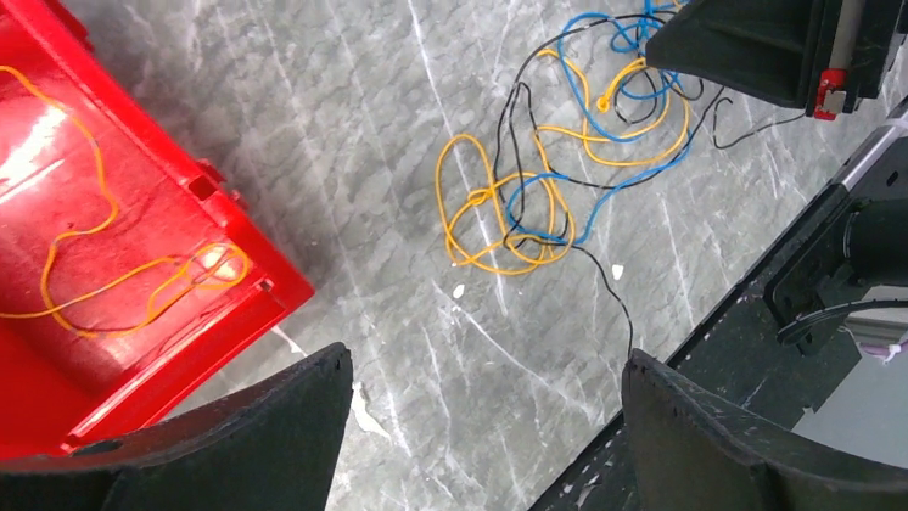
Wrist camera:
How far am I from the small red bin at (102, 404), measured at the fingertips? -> ~6.6 inches
